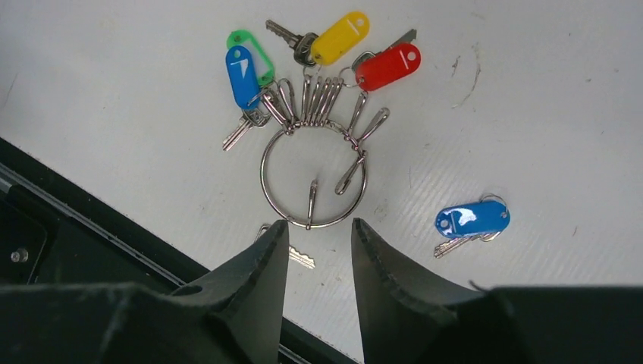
If the gripper drifted off the blue key at pixel (481, 218) and ended up over the silver shaft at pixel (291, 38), which way did it drift, left or right? Format: JSON
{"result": "left"}
Which appears later when sweeping across the photo from right to left, the silver shaft or the blue key at pixel (481, 218)? Format: JSON
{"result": "the silver shaft"}
Cropping slivers off the image's lower edge, which object is lost sooner, the silver shaft or the blue key at pixel (481, 218)? Format: JSON
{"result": "the blue key"}
